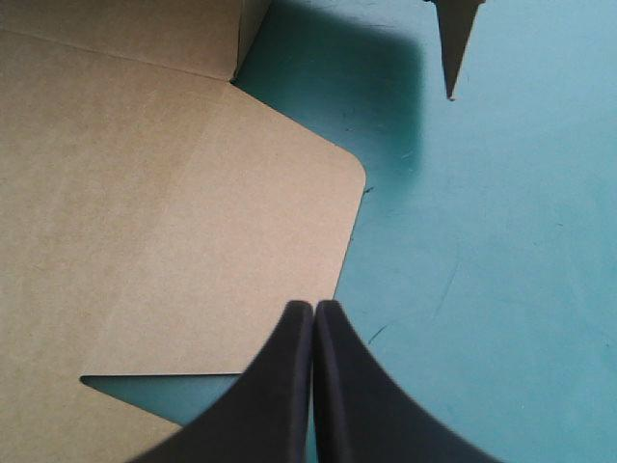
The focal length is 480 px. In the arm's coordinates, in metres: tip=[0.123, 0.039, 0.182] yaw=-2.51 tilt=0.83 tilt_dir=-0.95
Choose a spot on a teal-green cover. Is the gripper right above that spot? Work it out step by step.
Teal-green cover: pixel (501, 242)
Going straight down, the gripper lands at: (306, 383)
Gap right in the image ≈ 0.100 m
Gap up in the image ≈ 0.071 m
Image right, in the arm's axes = (cos(yaw), sin(yaw)) = (cos(-2.51), sin(-2.51)) = (-0.807, -0.590)
Image up, in the arm's axes = (-sin(yaw), cos(yaw)) = (0.590, -0.807)
Move = gap right × image right + gap up × image up = 0.100 × (-0.807, -0.590) + 0.071 × (0.590, -0.807) = (-0.039, -0.116) m
New position = tip + move = (0.123, 0.039) + (-0.039, -0.116) = (0.084, -0.077) m
Length of the move = √((-0.039)² + (-0.116)²) = 0.122 m
Lined up (within 0.02 m)? 0.122 ≥ 0.02, so no
